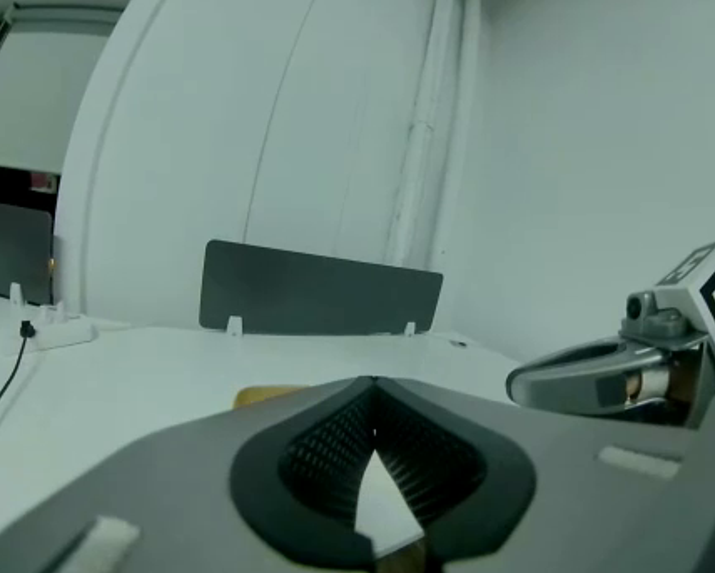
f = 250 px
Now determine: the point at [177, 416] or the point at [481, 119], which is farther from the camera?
The point at [481, 119].
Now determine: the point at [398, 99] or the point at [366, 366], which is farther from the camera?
The point at [398, 99].
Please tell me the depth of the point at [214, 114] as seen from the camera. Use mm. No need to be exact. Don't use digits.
Five hundred seventy-four millimetres.
